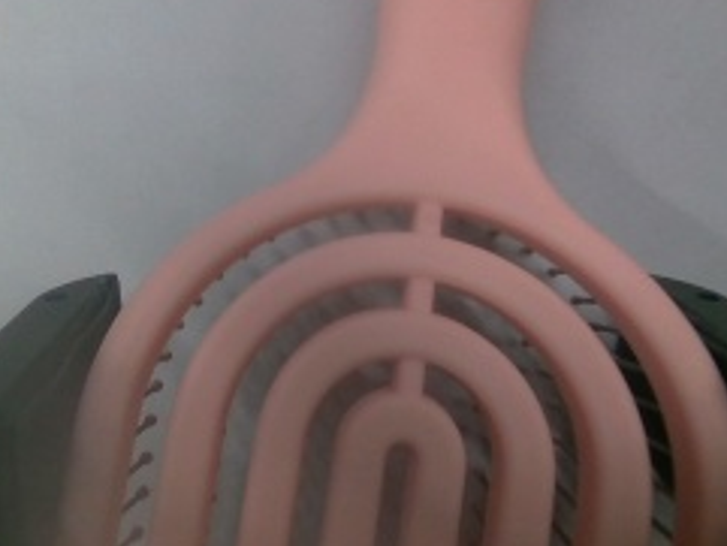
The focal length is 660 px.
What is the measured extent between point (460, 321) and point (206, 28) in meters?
0.073

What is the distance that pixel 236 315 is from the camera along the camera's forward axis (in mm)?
72

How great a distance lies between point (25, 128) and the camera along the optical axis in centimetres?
11.6

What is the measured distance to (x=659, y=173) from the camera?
0.108m

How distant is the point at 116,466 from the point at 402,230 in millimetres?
41

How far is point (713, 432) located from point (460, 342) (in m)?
0.028

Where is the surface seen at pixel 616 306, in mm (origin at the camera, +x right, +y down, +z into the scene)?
(28, 4, 76)

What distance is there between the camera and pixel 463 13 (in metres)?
0.080

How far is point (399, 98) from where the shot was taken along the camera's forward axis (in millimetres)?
78

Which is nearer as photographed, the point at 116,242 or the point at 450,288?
the point at 450,288

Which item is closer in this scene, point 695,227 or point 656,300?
point 656,300

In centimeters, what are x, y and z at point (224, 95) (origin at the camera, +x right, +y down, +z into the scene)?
(-2.5, -3.1, 11.4)

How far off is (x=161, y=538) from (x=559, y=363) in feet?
0.151

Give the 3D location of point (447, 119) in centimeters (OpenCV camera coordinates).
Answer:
(1.0, -1.8, 7.8)

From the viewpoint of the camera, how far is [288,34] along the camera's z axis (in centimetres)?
11.3

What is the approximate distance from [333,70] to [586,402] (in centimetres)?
6.9

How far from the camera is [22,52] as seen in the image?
0.117 meters

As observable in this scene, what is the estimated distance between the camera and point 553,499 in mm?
72

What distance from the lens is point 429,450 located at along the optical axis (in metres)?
0.073

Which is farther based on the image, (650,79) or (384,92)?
(650,79)

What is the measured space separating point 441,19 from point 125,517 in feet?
0.224
